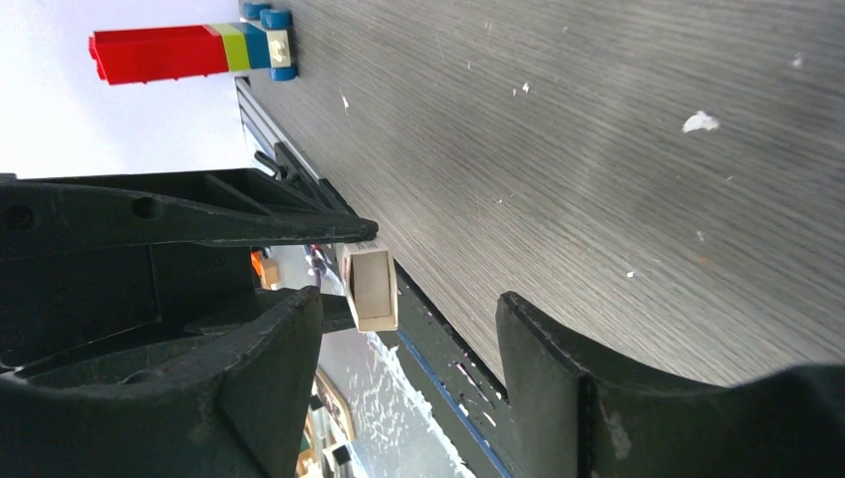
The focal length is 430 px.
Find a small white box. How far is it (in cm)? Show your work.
Location: (368, 268)
Opposite edges: (344, 288), (396, 283)
Size in pixels = √((396 − 344)² + (288 − 283)²) = 52 px
Real size ≈ 1.8 cm
Distance from the camera = focal length × real size / size in pixels = 430 × 1.8 / 52 = 14.9 cm
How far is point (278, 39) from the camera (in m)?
0.40
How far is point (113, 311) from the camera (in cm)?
16.3
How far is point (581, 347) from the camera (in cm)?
9.1
